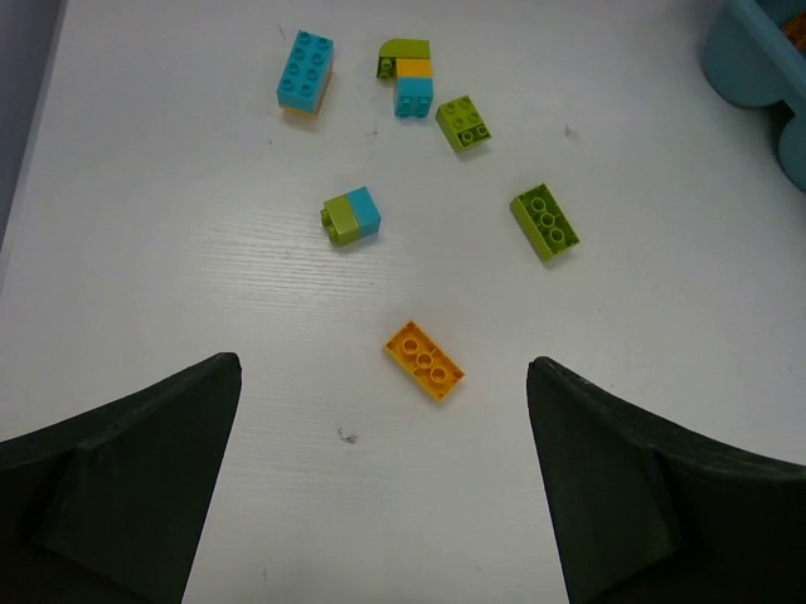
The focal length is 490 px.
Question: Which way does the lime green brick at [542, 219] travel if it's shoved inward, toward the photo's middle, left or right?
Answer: left

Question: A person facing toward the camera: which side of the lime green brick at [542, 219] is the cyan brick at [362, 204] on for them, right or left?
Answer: right

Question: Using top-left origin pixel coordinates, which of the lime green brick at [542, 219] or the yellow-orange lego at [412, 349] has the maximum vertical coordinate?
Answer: the yellow-orange lego

